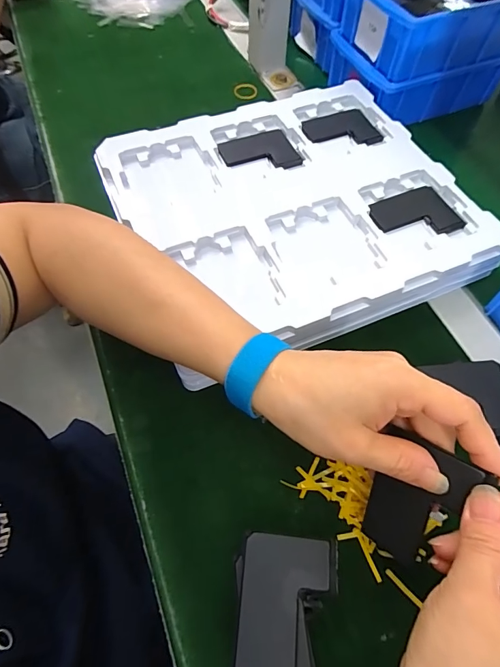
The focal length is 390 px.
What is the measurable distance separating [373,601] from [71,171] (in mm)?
512

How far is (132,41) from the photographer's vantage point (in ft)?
1.919

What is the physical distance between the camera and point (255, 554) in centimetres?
24.2

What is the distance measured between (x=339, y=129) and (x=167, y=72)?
10.50 inches

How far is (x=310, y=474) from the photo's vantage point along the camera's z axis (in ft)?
0.954

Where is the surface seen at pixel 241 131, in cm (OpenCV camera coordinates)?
(-1.0, -22.3, 43.3)

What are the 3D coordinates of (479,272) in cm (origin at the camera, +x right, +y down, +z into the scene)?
(21.9, -5.8, 37.4)

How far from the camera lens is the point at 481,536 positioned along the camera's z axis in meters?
0.185

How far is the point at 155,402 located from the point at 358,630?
207mm

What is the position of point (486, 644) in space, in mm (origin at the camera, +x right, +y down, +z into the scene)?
(95, 125, 155)

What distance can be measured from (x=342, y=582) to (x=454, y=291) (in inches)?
11.16

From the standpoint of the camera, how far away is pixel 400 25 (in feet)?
1.310

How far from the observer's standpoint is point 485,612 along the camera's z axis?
6.33 inches

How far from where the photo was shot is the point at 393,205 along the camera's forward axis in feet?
1.279

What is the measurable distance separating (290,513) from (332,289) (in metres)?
0.179

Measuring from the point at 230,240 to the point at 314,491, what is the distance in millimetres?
225

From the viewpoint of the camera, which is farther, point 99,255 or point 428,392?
point 99,255

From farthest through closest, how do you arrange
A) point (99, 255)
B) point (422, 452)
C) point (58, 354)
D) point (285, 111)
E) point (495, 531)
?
point (58, 354)
point (285, 111)
point (99, 255)
point (422, 452)
point (495, 531)

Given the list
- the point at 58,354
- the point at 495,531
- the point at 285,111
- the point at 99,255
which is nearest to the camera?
the point at 495,531

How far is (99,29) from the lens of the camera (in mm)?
591

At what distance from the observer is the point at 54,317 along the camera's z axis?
3.737 ft

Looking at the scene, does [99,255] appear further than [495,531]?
Yes

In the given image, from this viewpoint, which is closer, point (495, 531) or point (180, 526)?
point (495, 531)
